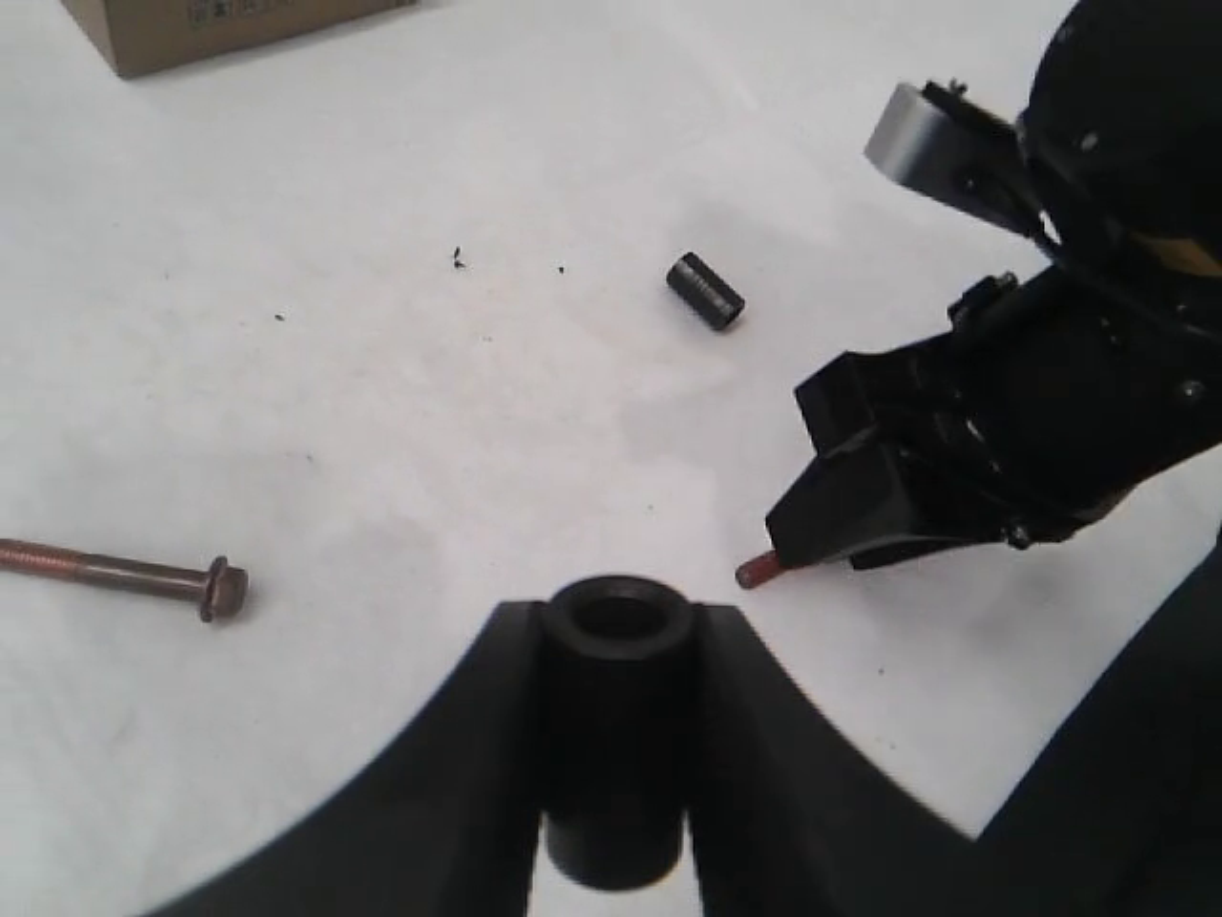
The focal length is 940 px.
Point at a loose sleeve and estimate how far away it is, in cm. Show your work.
Position in the image: (707, 291)
Endpoints: (675, 262), (734, 321)
Size in the image = √((734 - 675)² + (321 - 262)²) = 83 px
Physical size ≈ 3.6 cm
Distance from the camera = focal length × physical size / size in the image = 940 × 3.6 / 83 = 40.8 cm
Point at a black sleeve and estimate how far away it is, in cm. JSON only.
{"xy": [613, 736], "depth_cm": 10.1}
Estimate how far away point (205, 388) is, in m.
0.323
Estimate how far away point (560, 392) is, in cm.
36.4
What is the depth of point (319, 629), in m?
0.294
